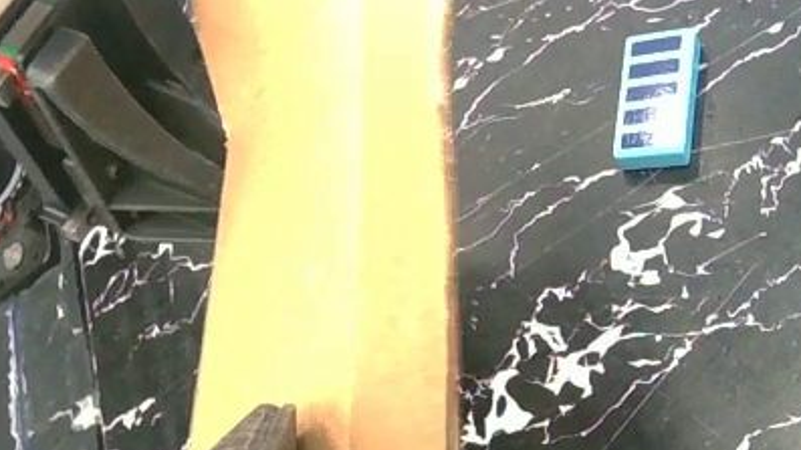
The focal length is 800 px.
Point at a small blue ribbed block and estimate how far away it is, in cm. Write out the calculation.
Location: (664, 59)
Opposite edges: (620, 95), (692, 102)
Apparent size = sqrt((692 - 620)^2 + (102 - 95)^2) = 72 px
True size ≈ 3.0 cm
Distance = focal length * true size / apparent size = 800 * 3.0 / 72 = 33.3 cm
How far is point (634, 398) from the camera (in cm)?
31.6
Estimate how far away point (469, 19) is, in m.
0.41
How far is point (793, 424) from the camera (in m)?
0.28
